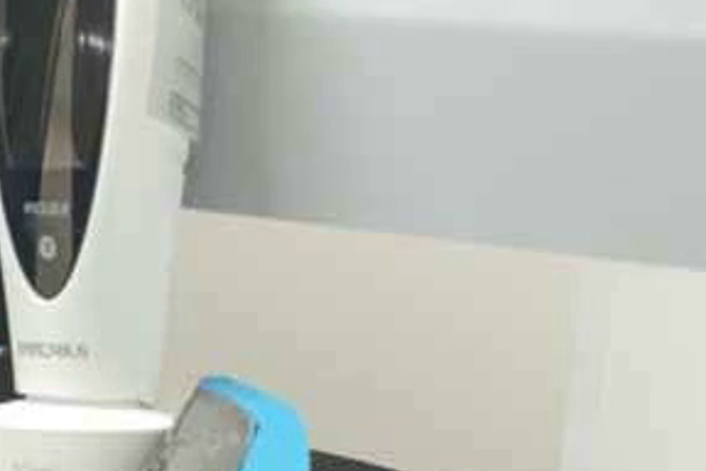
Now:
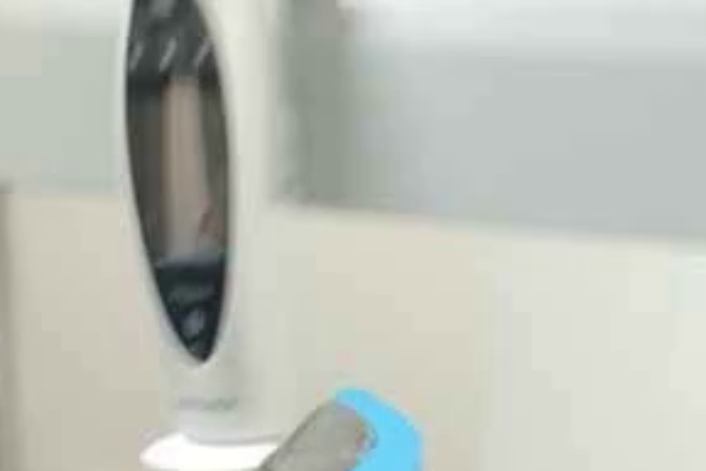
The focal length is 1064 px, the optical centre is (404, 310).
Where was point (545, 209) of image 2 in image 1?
[640, 230]
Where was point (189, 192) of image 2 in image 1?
moved
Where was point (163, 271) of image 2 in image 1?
moved
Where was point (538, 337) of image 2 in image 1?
[627, 313]
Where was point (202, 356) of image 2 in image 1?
moved
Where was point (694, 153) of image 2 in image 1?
out of view
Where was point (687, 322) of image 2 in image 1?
out of view
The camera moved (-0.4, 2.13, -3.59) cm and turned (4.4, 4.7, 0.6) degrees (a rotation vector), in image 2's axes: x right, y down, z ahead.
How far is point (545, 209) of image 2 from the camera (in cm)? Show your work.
Same point in image 1: (640, 230)
Lens distortion: small
With the camera's turn undone = (640, 230) rotated by (-4.4, -4.7, -0.6) degrees = (549, 311)
Parallax in y = 311 - 209 = 102 px
Pixels from centre = 311 - 310 = 1 px
Depth = (focal length * move down - pixels from centre * move ahead) / parallax = (1064 * 2.13 - 1 * (-3.59)) / 102 = (2266.32 - (-3.59)) / 102 = 2269.91 / 102 = 22.3 cm
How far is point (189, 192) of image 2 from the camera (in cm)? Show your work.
Same point in image 1: it moved, so can't triangulate
Depth by eye ~ 21.0 cm
